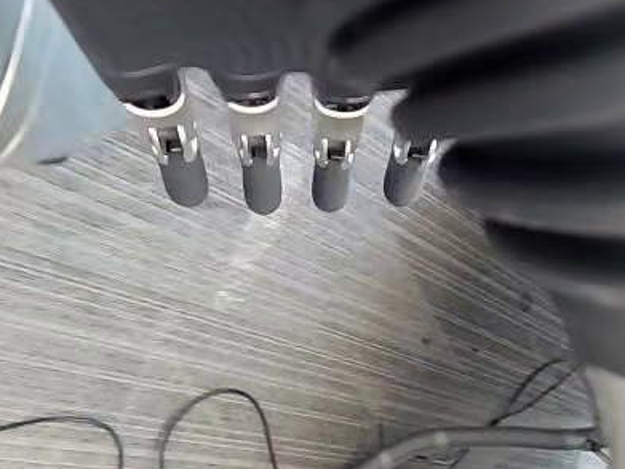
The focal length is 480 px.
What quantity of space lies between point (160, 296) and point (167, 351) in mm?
99

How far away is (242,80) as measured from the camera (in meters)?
0.104

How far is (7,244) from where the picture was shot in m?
0.654

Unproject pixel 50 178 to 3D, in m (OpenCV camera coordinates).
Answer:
(-0.337, -0.073, 0.653)

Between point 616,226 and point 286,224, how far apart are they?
0.781 meters

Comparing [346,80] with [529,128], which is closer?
[529,128]

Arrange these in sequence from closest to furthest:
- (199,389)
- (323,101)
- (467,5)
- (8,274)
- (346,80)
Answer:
1. (467,5)
2. (346,80)
3. (323,101)
4. (8,274)
5. (199,389)

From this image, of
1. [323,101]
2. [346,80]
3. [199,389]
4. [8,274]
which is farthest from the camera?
[199,389]

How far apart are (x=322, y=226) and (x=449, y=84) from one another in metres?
0.801

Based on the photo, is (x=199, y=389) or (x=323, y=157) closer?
(x=323, y=157)

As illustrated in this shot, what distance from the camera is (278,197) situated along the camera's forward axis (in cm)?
20.0

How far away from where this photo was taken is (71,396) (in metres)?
0.762

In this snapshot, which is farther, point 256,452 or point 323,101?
point 256,452

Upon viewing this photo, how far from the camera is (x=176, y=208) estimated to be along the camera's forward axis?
74.0 centimetres

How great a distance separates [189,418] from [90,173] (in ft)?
1.484

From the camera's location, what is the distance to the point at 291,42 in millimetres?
81

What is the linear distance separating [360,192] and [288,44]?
2.651ft

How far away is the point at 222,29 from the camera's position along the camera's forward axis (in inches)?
3.24

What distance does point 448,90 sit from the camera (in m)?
0.068

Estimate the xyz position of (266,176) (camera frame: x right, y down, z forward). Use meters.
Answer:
(-0.017, -0.021, 0.181)

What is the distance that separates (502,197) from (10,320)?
76.2 cm

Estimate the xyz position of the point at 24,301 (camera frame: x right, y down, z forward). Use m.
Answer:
(-0.385, 0.090, 0.687)

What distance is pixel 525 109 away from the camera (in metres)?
0.059
